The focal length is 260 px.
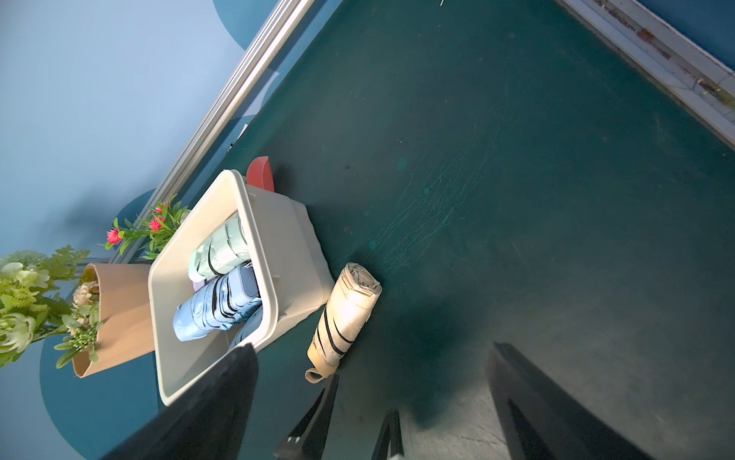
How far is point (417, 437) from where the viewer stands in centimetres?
32.8

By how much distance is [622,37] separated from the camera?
24.4 cm

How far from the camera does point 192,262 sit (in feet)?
1.39

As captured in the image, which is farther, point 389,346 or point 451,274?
point 389,346

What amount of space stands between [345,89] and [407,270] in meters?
0.30

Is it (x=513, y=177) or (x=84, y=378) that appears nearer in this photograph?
(x=513, y=177)

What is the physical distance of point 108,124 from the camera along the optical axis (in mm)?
460

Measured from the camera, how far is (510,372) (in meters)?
0.08

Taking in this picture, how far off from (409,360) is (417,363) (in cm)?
1.1

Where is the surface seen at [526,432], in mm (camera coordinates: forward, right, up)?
(81, 49, -58)

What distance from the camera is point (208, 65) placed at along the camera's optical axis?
0.44 m

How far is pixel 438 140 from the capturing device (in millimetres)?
339

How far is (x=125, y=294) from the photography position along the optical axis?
0.52 metres

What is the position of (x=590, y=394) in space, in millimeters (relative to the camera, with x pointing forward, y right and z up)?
(244, 207, -142)

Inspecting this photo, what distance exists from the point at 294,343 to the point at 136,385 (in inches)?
24.55

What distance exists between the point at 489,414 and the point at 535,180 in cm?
24.3

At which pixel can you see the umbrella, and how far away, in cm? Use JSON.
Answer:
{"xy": [345, 315], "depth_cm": 35.7}

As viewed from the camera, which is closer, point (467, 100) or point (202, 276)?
point (467, 100)
